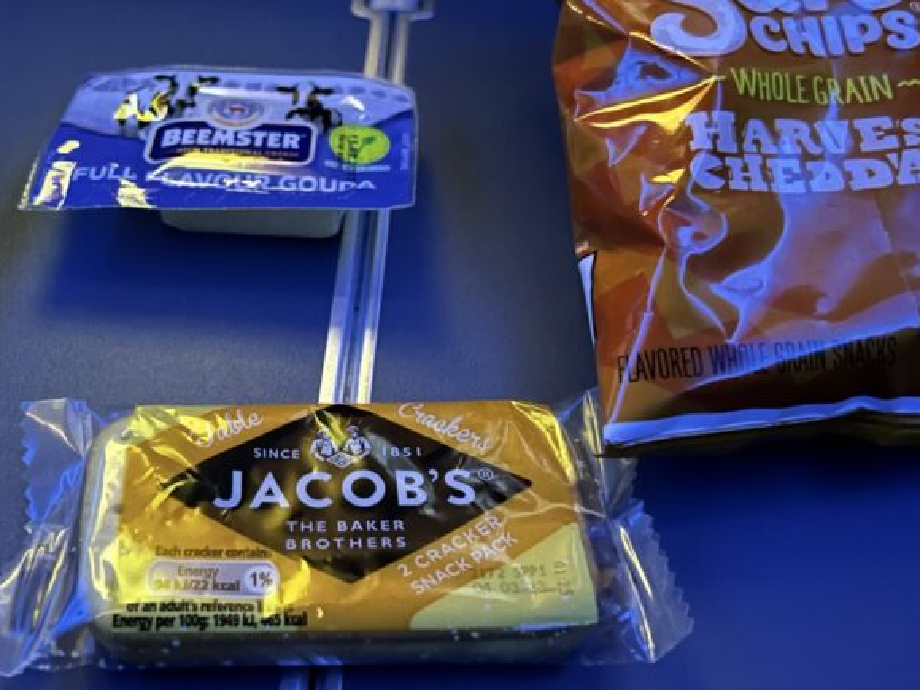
Camera-to-foil lid on cheese cup range (centimeters)? No need to be exact. Write numbers in words.
Answer: thirty-two centimetres
From the camera's point of view, which is nearer: the surface at column 27, row 85 or the surface at column 896, row 291?
Answer: the surface at column 896, row 291
Estimate the camera's range to the gold cracker packaging at column 326, row 541. Report lengths in centimeters. No need to be exact. Write numbers in words.
Answer: twenty-seven centimetres
Report the depth value at the surface at column 904, row 673. Report lengths in centimeters. No need to be exact. Write numbers in words.
Answer: twenty-seven centimetres
How far away does the surface at column 146, row 374 sit from the point where this was shot (centimeters)? No need to be exact. Write numbers in words.
Answer: thirty centimetres
how far is the gold cracker packaging at column 326, row 541 from the foil lid on cheese cup at column 232, row 150 in real life
Report lengths in centimeters. No need to be exact. Write numbers in words.
Answer: nine centimetres
